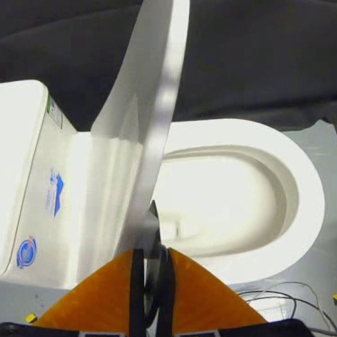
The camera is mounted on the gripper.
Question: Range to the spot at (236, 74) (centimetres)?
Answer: From where the picture was taken, the spot at (236, 74) is about 81.9 cm away.

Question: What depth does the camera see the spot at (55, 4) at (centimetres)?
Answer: The spot at (55, 4) appears at a camera distance of 49.4 cm.

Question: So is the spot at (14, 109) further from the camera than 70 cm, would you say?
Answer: No

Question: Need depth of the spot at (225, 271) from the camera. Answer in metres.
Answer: The spot at (225, 271) lies at roughly 0.489 m from the camera.

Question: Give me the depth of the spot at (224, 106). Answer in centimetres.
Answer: The camera is separated from the spot at (224, 106) by 96.4 cm.

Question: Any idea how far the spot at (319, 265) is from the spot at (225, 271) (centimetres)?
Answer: A string stretched from the spot at (319, 265) to the spot at (225, 271) would measure 56.2 cm.

